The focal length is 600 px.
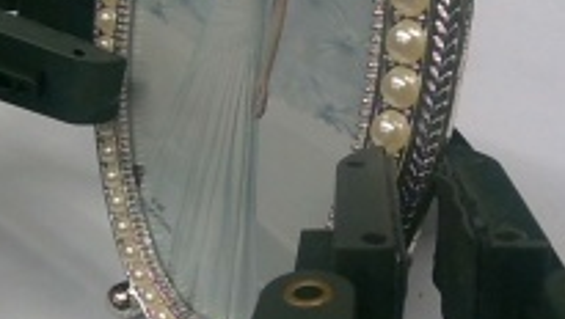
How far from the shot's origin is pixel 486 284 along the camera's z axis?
2.83 inches

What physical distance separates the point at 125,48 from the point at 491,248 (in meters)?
0.14

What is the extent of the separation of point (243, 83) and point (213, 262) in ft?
0.16

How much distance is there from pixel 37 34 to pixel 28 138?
13.3 cm

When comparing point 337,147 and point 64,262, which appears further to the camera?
point 64,262

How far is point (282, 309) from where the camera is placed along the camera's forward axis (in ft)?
0.21

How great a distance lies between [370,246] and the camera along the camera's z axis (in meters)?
0.07

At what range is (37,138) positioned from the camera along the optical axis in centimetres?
28.8

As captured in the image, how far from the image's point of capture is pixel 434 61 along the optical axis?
0.09 m

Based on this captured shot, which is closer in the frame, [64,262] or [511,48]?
[64,262]

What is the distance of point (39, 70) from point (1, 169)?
0.405 ft

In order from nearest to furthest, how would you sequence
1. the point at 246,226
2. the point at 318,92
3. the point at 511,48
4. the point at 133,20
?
the point at 318,92, the point at 246,226, the point at 133,20, the point at 511,48

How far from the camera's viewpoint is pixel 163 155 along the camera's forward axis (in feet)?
0.57

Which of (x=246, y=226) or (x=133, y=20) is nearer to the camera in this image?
(x=246, y=226)

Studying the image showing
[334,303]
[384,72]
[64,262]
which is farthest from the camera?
[64,262]

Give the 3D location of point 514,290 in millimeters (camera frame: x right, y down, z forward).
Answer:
(29, 16, 71)

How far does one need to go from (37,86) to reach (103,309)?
79mm

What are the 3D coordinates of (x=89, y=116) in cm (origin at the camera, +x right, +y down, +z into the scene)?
(-5.3, -1.2, 17.6)

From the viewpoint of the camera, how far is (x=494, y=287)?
0.236 ft

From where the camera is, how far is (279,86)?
0.13m

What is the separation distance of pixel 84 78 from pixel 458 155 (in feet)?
0.37

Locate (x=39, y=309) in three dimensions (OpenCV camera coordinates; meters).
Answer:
(-0.080, 0.050, 0.212)

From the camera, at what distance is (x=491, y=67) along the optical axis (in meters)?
0.28
